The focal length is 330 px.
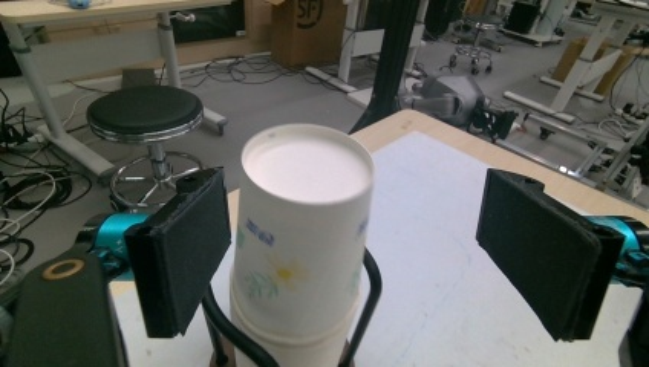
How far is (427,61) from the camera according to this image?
293.7 centimetres

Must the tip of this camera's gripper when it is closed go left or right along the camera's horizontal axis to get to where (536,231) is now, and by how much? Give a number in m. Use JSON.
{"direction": "right", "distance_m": 0.041}

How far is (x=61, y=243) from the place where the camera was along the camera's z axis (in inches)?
42.33

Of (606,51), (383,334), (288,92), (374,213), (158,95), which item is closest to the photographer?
(383,334)

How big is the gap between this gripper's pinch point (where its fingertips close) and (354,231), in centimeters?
2.3

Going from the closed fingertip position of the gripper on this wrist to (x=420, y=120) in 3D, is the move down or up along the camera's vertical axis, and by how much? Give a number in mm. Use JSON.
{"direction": "up", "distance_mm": 132}

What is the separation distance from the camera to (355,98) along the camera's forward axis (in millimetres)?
2151

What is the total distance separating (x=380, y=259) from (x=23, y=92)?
7.453 feet

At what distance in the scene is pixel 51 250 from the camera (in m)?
1.054

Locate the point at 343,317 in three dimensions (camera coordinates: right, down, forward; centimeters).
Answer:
(0.9, 6.7, 16.5)

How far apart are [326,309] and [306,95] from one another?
2.116m

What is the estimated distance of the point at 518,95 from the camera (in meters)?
2.423

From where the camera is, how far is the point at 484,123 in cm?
181.8

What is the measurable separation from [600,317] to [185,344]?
0.384m

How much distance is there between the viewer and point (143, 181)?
4.240 feet

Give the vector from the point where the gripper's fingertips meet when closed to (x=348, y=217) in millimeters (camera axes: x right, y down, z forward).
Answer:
(-1, 6, 13)

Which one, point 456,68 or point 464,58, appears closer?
point 456,68

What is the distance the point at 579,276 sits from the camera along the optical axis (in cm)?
6.7

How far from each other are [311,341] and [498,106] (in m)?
2.568

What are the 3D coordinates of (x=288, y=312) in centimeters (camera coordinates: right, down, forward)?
(-1.6, 5.7, 14.5)

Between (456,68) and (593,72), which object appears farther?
(456,68)

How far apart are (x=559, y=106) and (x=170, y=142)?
246.5 centimetres

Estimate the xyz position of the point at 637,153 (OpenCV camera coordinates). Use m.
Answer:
(1.330, -0.126, 1.403)

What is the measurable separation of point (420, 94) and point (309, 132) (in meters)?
2.061

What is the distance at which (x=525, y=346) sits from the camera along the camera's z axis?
0.290 meters

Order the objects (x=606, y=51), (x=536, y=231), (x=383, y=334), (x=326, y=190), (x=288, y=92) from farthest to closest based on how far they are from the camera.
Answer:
(x=606, y=51)
(x=288, y=92)
(x=383, y=334)
(x=326, y=190)
(x=536, y=231)

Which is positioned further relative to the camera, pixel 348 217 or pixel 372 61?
pixel 372 61
